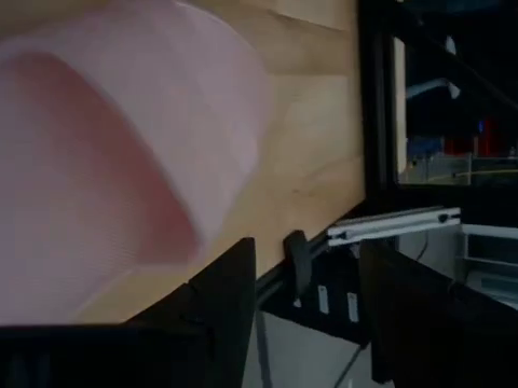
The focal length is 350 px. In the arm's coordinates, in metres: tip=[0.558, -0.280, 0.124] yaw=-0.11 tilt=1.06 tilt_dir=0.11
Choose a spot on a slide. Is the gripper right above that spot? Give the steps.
Slide: at (70, 162)
Going straight down, the gripper lands at: (186, 235)
Error right in the image ≈ -0.030 m
Error up in the image ≈ 0.030 m
Image right, in the arm's axes = (cos(yaw), sin(yaw)) = (cos(-0.11), sin(-0.11)) = (0.994, -0.110)
Image up, in the arm's axes = (-sin(yaw), cos(yaw)) = (0.110, 0.994)
Move = error right * image right + error up * image up = -0.030 * (0.994, -0.110) + 0.030 * (0.110, 0.994) = (-0.027, 0.033) m
New position = tip + move = (0.558, -0.280) + (-0.027, 0.033) = (0.531, -0.247) m
Distance to move = sqrt((-0.027)^2 + 0.033^2) = 0.043 m
Lined up (within 0.02 m)? 0.043 >= 0.02, so no
